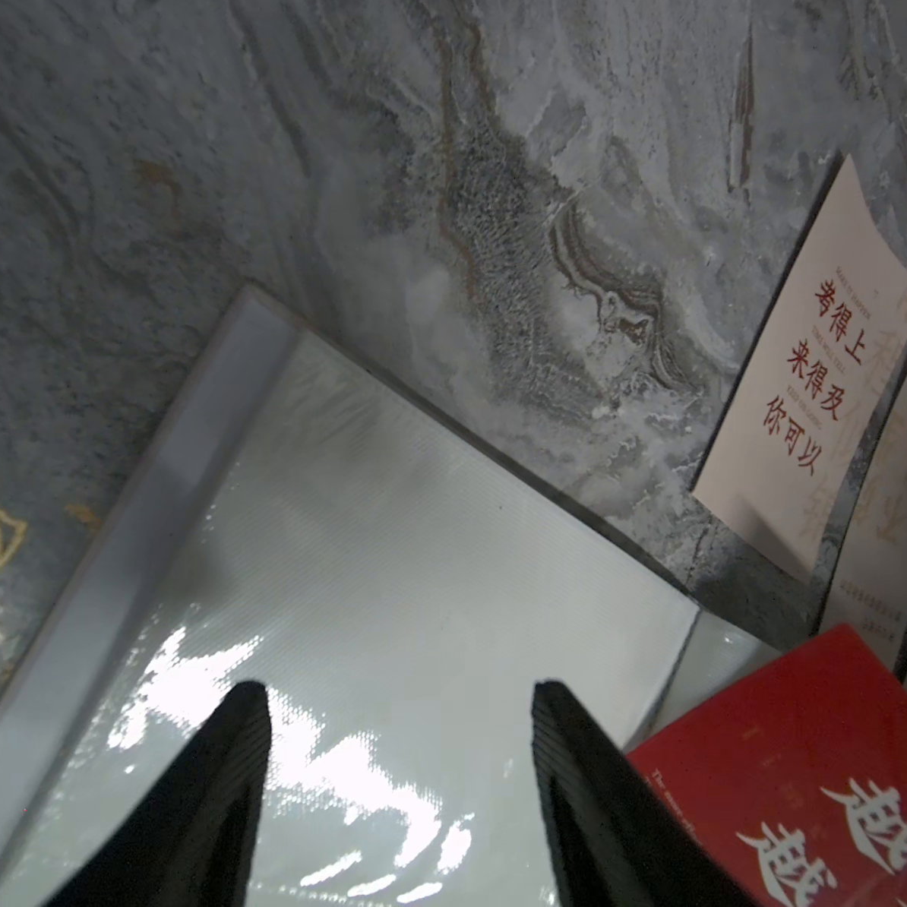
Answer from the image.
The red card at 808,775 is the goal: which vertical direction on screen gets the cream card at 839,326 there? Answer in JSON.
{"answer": "down"}
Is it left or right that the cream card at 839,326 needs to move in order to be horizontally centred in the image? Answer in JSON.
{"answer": "left"}
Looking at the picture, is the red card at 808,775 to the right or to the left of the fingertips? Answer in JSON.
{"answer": "right"}
